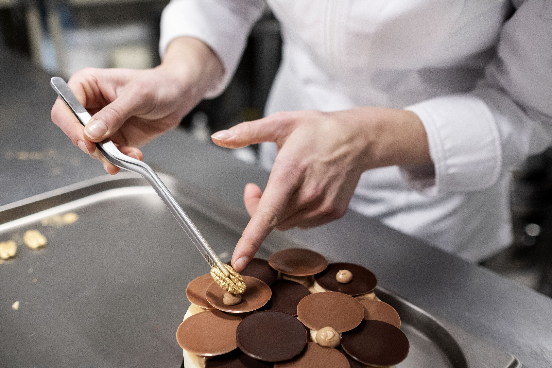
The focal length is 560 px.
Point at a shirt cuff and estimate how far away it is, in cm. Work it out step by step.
Location: (456, 146)
Opposite edges: (450, 191), (464, 94)
Size in pixels = √((464 − 450)² + (191 − 94)²) = 98 px
True size ≈ 8.5 cm
Distance from the camera = focal length × true size / size in pixels = 560 × 8.5 / 98 = 48.6 cm
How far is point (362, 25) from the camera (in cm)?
50.4
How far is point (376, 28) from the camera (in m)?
0.499
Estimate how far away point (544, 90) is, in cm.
46.0
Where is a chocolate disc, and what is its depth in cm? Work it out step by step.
Location: (271, 336)
Opposite edges: (235, 334), (306, 337)
Size in pixels = √((306 − 235)² + (337 − 334)²) = 71 px
True size ≈ 4.7 cm
Distance from the camera = focal length × true size / size in pixels = 560 × 4.7 / 71 = 37.1 cm
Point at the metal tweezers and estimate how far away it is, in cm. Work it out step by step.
Location: (141, 171)
Opposite edges: (51, 80), (228, 273)
Size in pixels = √((228 − 51)² + (273 − 80)²) = 262 px
True size ≈ 19.7 cm
Distance from the camera = focal length × true size / size in pixels = 560 × 19.7 / 262 = 42.1 cm
